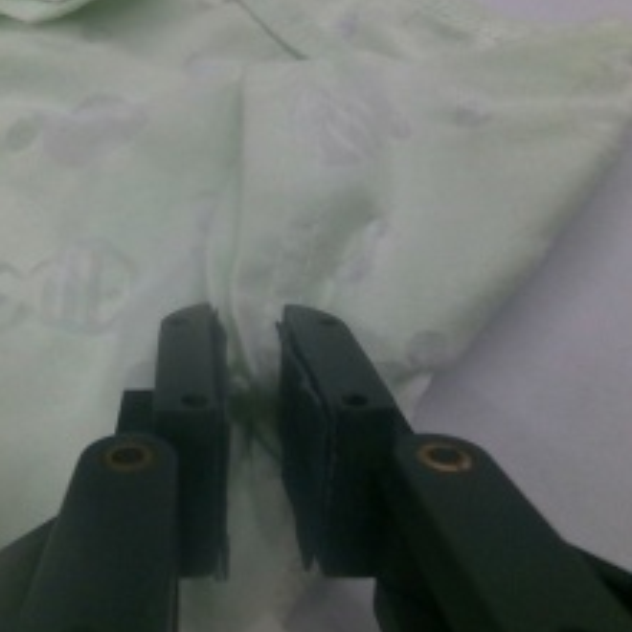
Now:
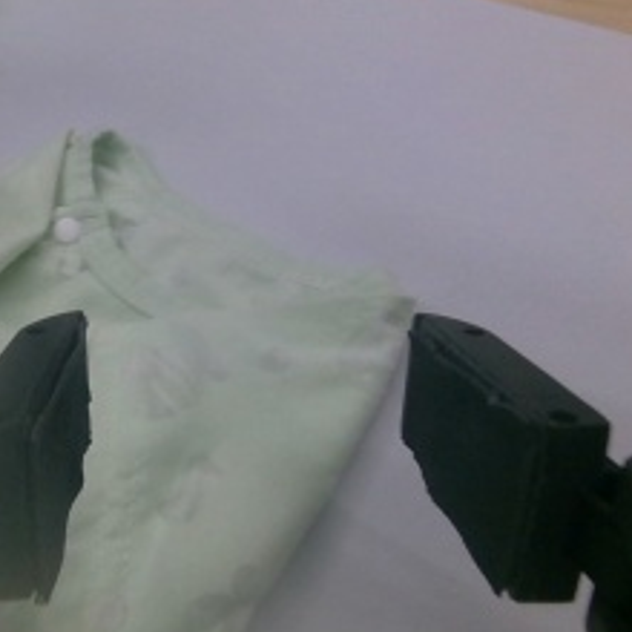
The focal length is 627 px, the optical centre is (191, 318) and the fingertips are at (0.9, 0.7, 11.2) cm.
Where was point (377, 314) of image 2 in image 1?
[621, 54]
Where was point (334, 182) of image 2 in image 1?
out of view
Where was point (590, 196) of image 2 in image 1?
out of view
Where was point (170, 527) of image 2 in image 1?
[343, 288]
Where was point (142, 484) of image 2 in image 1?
[321, 236]
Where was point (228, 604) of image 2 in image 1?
[402, 372]
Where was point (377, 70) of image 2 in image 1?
out of view
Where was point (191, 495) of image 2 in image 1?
[360, 257]
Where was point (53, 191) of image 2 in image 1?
out of view
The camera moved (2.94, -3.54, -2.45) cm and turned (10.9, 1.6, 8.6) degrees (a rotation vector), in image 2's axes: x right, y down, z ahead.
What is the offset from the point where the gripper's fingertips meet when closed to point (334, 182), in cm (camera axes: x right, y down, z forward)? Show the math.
Match in image 1: out of view, so can't triangulate
Estimated depth ≈ 21.3 cm
Right of the camera = (x − centre x) × depth / focal length = (334 − 191) × 21.3 / 627 = 4.9 cm
Down from the camera = (y − centre y) × depth / focal length = (182 − 318) × 21.3 / 627 = -4.6 cm
Offset = (right, down, depth) − fingertips = (4.9, -4.6, 21.3) − (0.9, 0.7, 11.2) = (4.0, -5.3, 10.1) cm
Between the fingers? no
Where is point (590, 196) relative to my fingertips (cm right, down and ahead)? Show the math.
Match in image 1: out of view, so can't triangulate
Estimated depth ≈ 19.2 cm
Right of the camera = (x − centre x) × depth / focal length = (590 − 191) × 19.2 / 627 = 12.2 cm
Down from the camera = (y − centre y) × depth / focal length = (196 − 318) × 19.2 / 627 = -3.7 cm
Offset = (right, down, depth) − fingertips = (12.2, -3.7, 19.2) − (0.9, 0.7, 11.2) = (11.3, -4.4, 8.0) cm
Between the fingers? no
